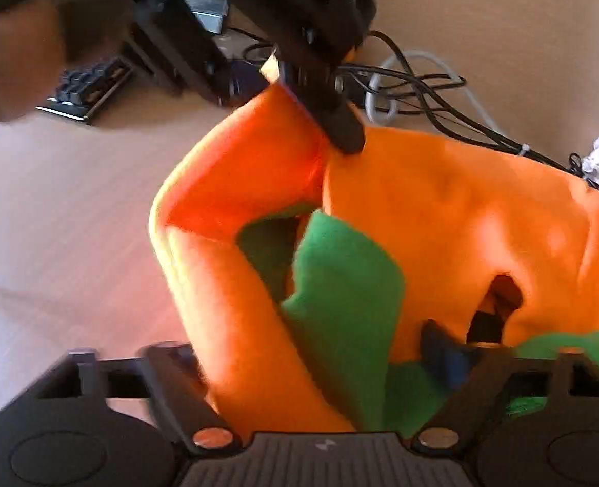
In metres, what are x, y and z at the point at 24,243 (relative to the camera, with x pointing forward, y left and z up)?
(0.201, 0.175, -0.001)

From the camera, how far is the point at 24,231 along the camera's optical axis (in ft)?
0.68

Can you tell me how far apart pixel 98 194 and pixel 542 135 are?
0.43 metres

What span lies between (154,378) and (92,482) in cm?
3.5

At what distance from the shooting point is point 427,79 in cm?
38.7

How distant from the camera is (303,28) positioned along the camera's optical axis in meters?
0.10

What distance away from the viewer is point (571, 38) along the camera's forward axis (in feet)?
0.91

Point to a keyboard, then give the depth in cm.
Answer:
(86,86), 29.4 cm

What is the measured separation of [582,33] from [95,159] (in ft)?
1.51

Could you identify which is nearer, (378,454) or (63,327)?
(378,454)

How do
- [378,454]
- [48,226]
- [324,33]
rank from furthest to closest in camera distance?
1. [48,226]
2. [324,33]
3. [378,454]

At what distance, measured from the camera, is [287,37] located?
4.01 inches

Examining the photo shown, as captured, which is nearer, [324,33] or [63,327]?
[324,33]

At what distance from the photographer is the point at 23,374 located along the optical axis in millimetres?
145

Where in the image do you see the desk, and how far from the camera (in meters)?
[65,217], 0.221 meters

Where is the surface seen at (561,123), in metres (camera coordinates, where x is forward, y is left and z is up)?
(0.334, -0.279, 0.129)

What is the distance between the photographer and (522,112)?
1.155ft

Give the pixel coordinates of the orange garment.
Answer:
[448, 217]

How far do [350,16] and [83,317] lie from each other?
7.03 inches

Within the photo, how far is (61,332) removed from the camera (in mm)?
166
